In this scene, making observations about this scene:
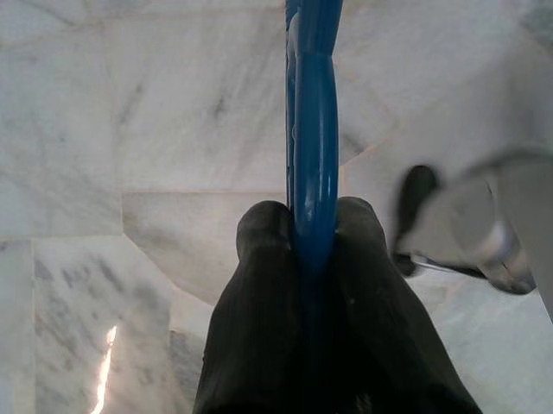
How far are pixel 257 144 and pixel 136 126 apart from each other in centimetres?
23.4

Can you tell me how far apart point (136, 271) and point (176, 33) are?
0.461 metres

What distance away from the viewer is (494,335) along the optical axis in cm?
61.8

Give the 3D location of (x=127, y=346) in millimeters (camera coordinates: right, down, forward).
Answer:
(-325, 290, 731)

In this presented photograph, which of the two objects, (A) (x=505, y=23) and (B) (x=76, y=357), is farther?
(B) (x=76, y=357)

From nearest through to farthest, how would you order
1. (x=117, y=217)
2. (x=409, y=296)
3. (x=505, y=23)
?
(x=409, y=296)
(x=505, y=23)
(x=117, y=217)

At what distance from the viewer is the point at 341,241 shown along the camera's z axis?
0.073 metres

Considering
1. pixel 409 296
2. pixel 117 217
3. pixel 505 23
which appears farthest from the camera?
pixel 117 217

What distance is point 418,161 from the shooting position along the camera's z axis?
23.12 inches

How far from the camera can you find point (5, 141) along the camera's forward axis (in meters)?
0.721

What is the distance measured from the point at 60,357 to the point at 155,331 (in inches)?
9.76

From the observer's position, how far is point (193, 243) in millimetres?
672

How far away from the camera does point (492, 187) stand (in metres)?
0.290

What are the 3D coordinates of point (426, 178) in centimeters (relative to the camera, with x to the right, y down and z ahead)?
(24.6, -5.2, 58.6)

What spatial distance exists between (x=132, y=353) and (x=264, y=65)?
641 mm

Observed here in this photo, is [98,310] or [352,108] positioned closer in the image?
[352,108]

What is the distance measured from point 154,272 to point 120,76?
1.249ft

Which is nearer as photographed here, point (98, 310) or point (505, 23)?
point (505, 23)

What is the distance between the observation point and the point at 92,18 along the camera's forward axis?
0.635 meters

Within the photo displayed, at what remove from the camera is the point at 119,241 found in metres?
0.696

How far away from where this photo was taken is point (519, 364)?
2.030 ft

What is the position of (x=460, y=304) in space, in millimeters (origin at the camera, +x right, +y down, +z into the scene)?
(320, 170, 618)

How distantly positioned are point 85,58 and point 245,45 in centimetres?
31.2
